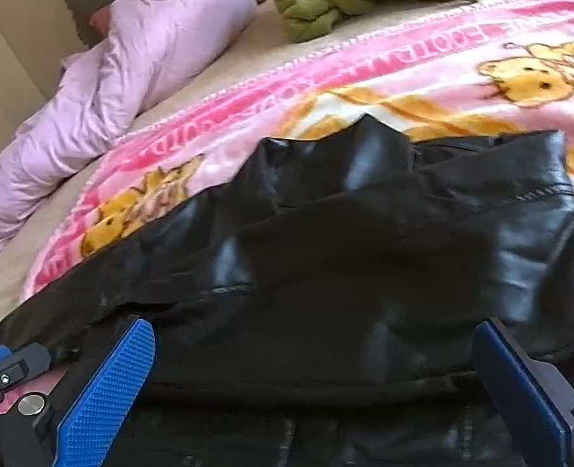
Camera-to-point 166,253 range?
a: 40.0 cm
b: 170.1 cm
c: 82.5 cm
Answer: a: 40.0 cm
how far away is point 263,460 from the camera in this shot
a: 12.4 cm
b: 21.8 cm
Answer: b: 21.8 cm
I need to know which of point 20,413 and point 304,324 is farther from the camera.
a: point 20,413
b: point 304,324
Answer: b: point 304,324
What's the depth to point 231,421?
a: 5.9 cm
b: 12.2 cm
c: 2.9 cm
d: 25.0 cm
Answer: d: 25.0 cm
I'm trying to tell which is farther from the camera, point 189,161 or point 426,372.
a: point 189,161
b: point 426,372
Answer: a: point 189,161
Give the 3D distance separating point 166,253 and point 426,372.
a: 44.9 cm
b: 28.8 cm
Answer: b: 28.8 cm
